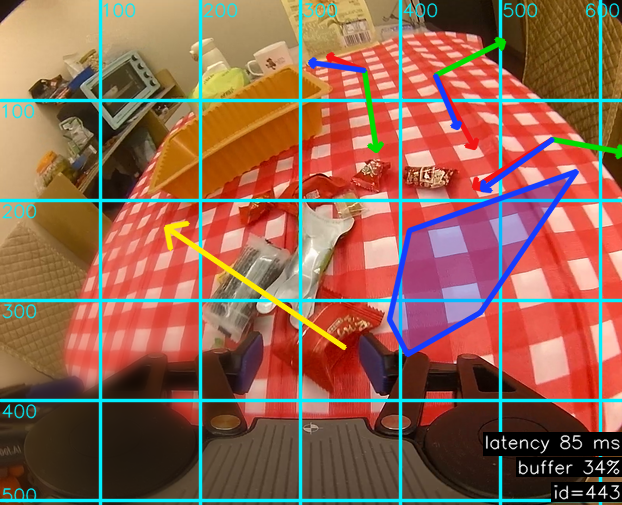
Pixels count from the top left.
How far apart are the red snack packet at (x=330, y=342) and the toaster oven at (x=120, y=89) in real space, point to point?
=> 1515 millimeters
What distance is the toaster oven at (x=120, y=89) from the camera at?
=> 970 millimeters
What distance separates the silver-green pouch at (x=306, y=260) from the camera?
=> 229 millimeters
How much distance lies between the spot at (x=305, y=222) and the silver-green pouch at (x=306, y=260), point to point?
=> 35 millimeters
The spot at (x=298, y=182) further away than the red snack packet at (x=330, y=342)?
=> yes
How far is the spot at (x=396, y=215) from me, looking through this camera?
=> 248 millimeters
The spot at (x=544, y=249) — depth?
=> 174 millimeters
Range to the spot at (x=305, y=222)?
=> 242 millimeters
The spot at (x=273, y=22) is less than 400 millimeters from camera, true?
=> no
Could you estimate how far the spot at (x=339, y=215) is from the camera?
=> 262 millimeters
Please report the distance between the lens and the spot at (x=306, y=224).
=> 241 millimeters
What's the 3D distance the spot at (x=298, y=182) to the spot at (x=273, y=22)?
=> 1270 millimeters
